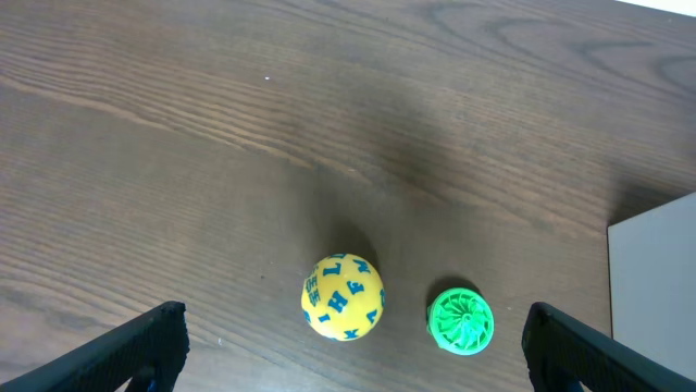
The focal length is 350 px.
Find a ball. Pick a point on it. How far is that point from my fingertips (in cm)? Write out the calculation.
Where the fingertips would meet: pixel (347, 321), depth ≈ 9.5 cm
Ball: pixel (344, 289), depth ≈ 25.2 cm
Ahead = object depth - fingertip depth = 25.2 - 9.5 = 15.7 cm
Right of the fingertips ≈ -0.4 cm
Down from the fingertips ≈ 3.2 cm
Straight-line distance = √(ahead² + right² + down²) = √(15.7² + (-0.4)² + 3.2²) = 16.0 cm
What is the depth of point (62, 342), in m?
0.29
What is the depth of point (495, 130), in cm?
38.2
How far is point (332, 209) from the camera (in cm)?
34.3
